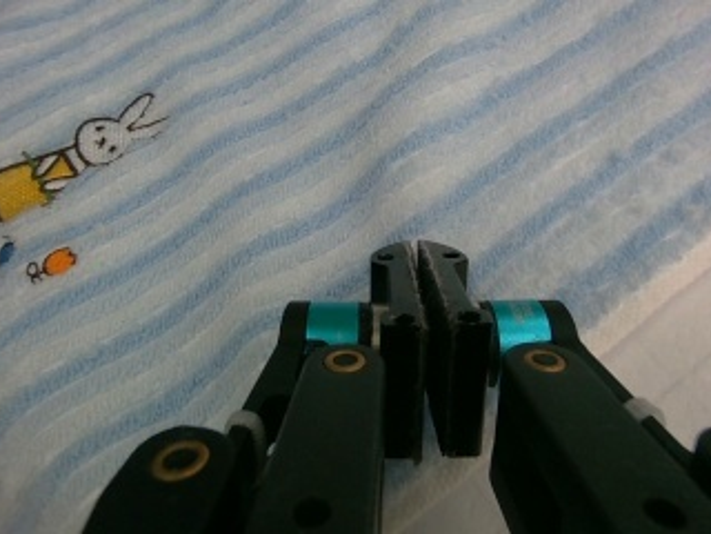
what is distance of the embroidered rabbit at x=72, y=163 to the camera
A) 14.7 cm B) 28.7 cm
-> A)
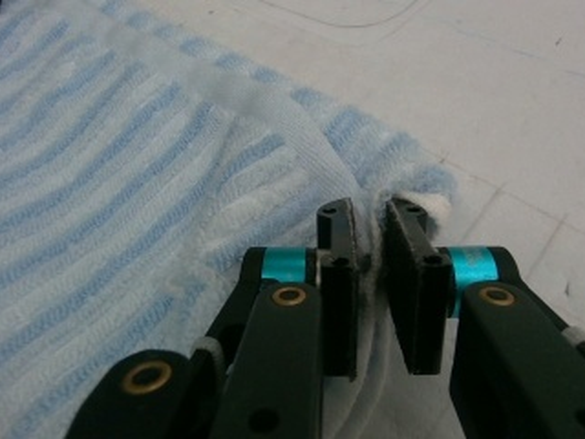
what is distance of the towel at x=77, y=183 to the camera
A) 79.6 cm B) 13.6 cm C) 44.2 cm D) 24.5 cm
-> B)
